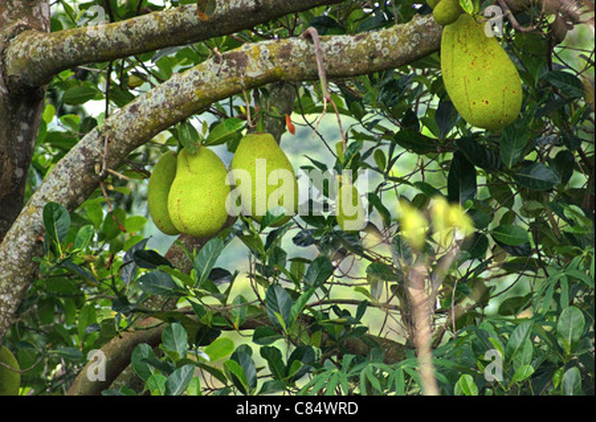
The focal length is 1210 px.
So how far away from us is the green leaf at (461,179) in this picture?
By my estimate, the green leaf at (461,179) is 3.63 m from the camera.
the jackfruit at (480,76) further than 2 m from cam
Answer yes or no.
yes
Along the viewing direction, how far away is point (401,31)?
Point (401,31) lies at roughly 3.48 m from the camera.
